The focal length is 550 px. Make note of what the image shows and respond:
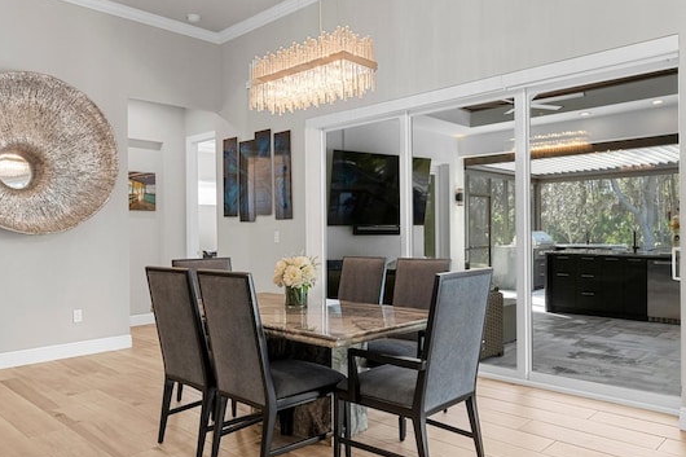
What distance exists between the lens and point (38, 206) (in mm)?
4905

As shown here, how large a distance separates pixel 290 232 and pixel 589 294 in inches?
115

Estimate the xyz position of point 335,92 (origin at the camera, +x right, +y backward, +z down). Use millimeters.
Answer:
(-39, -3204, -780)

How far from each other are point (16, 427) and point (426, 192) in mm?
3355

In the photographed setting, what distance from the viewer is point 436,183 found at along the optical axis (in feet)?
15.4

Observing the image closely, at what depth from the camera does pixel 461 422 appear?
321cm

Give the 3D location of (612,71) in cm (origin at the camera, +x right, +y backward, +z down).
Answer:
(172, -350, -100)

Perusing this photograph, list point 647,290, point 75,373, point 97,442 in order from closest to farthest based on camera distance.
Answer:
point 97,442, point 647,290, point 75,373

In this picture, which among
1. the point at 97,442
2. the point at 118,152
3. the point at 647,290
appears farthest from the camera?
the point at 118,152

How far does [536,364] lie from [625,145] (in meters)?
1.64

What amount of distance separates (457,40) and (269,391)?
120 inches

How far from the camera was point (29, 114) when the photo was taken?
4.90 meters

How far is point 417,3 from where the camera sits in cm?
448

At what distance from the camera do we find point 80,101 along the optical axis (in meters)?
5.21

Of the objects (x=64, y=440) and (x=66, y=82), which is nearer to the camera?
(x=64, y=440)

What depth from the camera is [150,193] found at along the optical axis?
7.04 meters

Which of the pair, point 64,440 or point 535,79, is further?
point 535,79

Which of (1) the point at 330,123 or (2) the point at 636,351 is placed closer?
(2) the point at 636,351

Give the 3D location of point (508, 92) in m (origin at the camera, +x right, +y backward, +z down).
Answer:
(1.20, -4.03, -0.99)

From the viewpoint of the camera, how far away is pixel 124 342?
558 centimetres

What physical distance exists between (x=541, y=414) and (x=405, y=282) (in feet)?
3.80

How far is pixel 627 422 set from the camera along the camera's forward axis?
3152mm

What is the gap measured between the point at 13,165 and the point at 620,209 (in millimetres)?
4838
